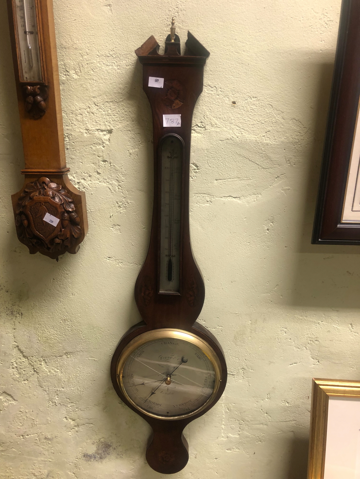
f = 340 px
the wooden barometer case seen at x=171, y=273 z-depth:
72 centimeters
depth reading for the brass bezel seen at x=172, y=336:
73 centimeters
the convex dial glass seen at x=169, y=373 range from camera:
76 centimeters
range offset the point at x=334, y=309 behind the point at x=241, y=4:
12 centimeters
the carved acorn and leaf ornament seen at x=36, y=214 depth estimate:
66 centimeters
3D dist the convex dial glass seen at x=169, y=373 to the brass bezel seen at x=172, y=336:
10 centimeters
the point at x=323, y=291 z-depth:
74 centimeters
